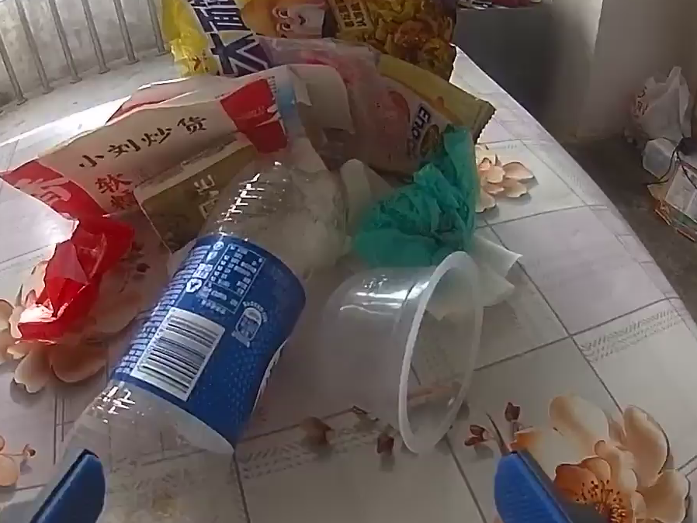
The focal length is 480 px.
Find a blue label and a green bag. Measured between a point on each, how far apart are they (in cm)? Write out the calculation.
Blue label: at (208, 338), depth ~ 19.9 cm
Green bag: at (425, 206), depth ~ 24.8 cm
Offset across the image ~ 12.8 cm
Depth offset = 24.8 - 19.9 = 4.9 cm
Distance = sqrt(offset across the image**2 + depth offset**2) = sqrt(12.8**2 + 4.9**2) = 13.7 cm
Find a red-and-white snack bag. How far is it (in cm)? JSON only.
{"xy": [154, 152], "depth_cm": 26.4}
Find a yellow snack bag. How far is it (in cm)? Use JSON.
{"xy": [309, 12], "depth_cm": 28.2}
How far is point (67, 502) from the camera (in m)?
0.087
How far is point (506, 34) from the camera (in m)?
0.979
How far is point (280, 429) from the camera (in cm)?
22.4
